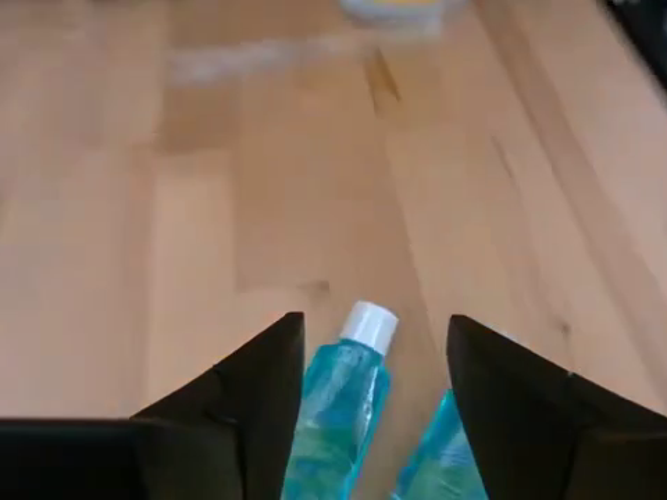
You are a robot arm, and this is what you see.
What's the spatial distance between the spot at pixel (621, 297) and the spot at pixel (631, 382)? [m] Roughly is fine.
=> 0.04 metres
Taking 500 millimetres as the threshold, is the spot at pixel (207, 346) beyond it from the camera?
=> No
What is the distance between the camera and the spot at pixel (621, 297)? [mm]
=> 230 millimetres
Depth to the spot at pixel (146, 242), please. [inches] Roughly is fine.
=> 10 inches
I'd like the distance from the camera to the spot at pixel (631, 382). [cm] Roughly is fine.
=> 21 centimetres
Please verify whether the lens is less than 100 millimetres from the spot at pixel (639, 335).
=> No
